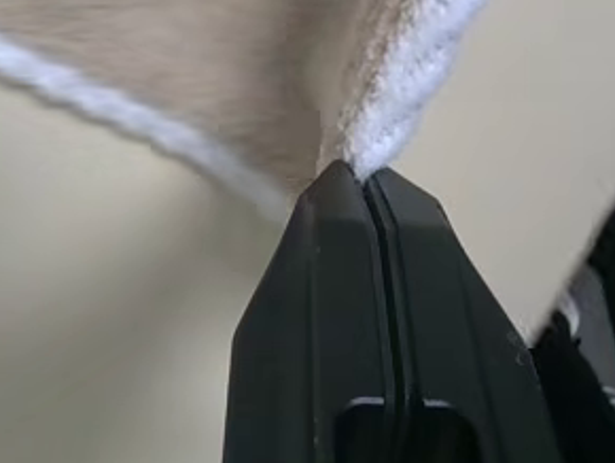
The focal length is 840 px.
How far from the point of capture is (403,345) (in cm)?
8.9

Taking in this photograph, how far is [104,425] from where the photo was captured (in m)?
0.22

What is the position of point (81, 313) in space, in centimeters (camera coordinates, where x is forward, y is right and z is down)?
(20.5, -5.5, 2.0)

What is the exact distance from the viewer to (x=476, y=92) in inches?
7.58

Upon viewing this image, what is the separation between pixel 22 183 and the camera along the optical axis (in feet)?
0.61

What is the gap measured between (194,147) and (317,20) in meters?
0.04

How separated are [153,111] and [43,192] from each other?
3.2 cm

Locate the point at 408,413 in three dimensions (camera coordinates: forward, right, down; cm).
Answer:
(8.3, 1.0, 1.7)

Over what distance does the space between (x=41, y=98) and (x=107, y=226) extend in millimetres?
35

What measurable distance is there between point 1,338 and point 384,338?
0.14 meters

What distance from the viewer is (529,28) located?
0.609 ft

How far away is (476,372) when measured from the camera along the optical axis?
0.284 feet

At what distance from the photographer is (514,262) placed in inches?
8.71

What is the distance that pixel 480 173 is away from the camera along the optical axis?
0.666 ft

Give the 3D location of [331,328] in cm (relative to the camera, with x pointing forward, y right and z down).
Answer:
(9.0, 0.3, 1.0)

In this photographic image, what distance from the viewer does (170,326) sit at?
20.9 cm

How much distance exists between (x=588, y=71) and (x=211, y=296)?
0.341 feet
